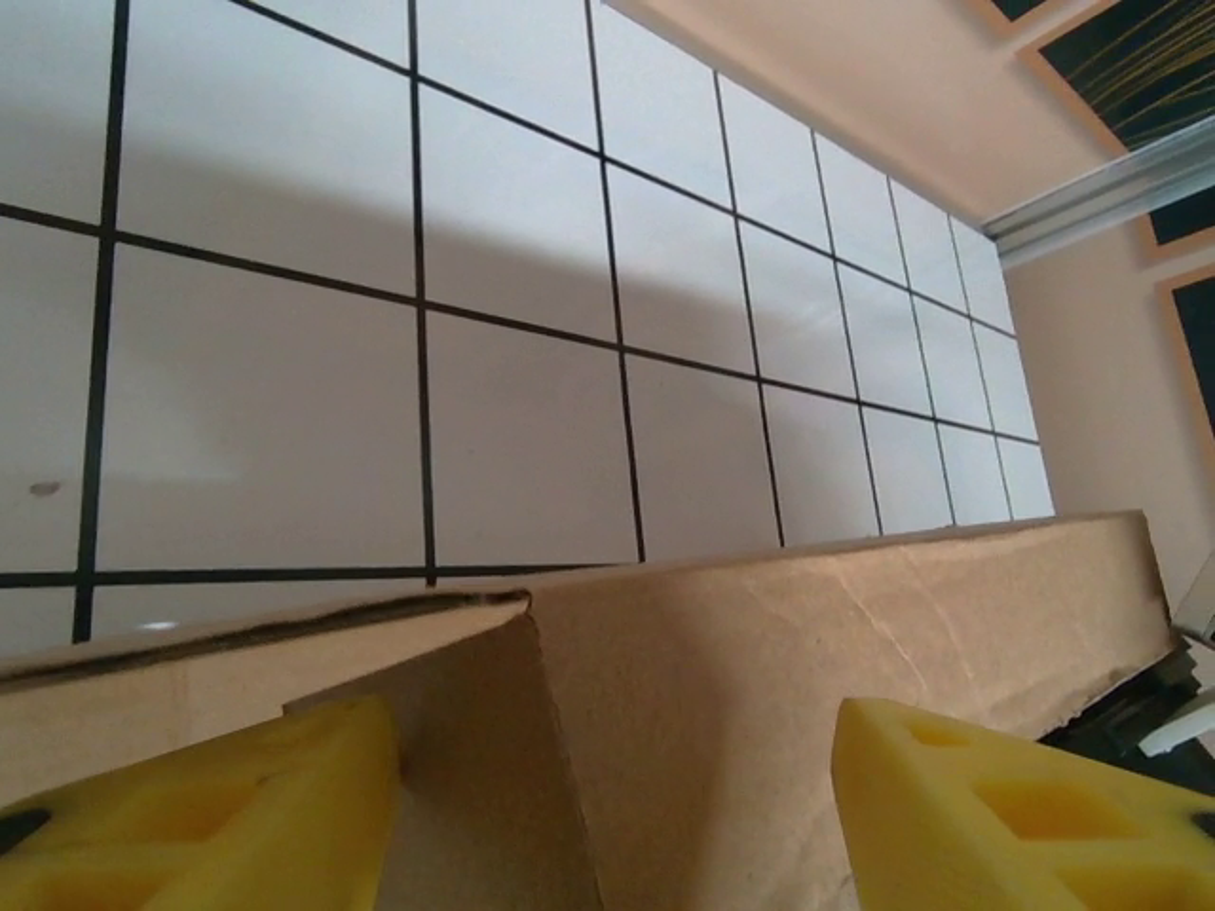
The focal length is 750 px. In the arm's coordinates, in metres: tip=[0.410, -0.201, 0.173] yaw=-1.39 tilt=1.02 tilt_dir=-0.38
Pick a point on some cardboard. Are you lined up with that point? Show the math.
Cardboard: at (617, 731)
Spot straight below the gripper: (615, 733)
Offset right in the picture ~ -0.005 m
Offset up in the picture ~ 0.000 m
Picture right, in the arm's axes = (cos(yaw), sin(yaw)) = (cos(-1.39), sin(-1.39)) = (0.180, -0.984)
Picture up, in the arm's axes = (-sin(yaw), cos(yaw)) = (0.984, 0.180)
Move = offset right * picture right + offset up * picture up = -0.005 * (0.180, -0.984) + 0.000 * (0.984, 0.180) = (-0.001, 0.005) m
Goal = tip + move = (0.410, -0.201) + (-0.001, 0.005) = (0.409, -0.196) m
Distance to move = sqrt((-0.001)**2 + 0.005**2) = 0.005 m
Lined up (within 0.02 m)? 0.005 < 0.02, so yes
